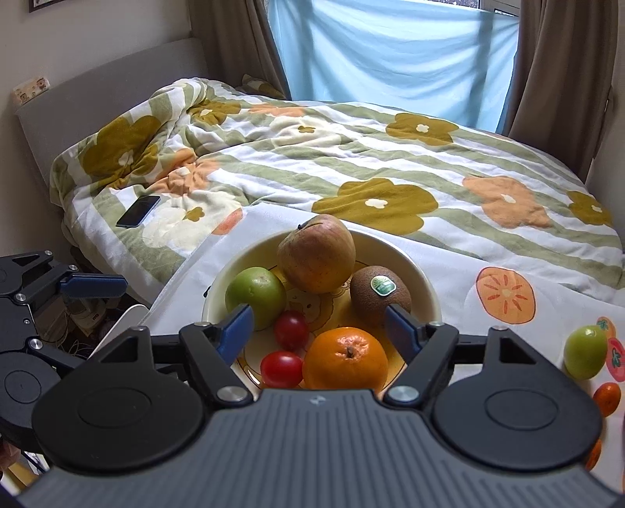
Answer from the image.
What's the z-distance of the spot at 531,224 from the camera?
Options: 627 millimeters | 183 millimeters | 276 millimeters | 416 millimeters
627 millimeters

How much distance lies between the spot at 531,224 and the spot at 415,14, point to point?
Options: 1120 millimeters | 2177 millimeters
1120 millimeters

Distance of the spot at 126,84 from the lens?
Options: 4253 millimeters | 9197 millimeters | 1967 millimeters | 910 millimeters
910 millimeters

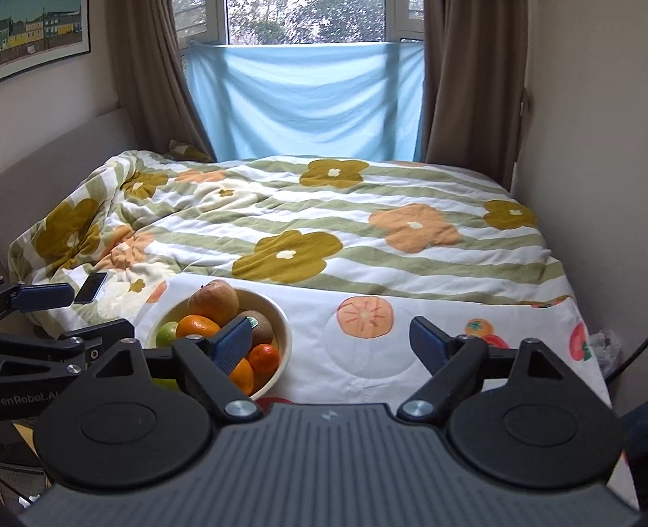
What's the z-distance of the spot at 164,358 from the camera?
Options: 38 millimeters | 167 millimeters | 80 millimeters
80 millimeters

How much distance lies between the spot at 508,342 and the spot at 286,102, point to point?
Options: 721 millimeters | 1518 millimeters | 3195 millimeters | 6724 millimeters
1518 millimeters

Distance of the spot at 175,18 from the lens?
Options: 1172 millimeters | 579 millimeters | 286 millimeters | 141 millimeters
1172 millimeters

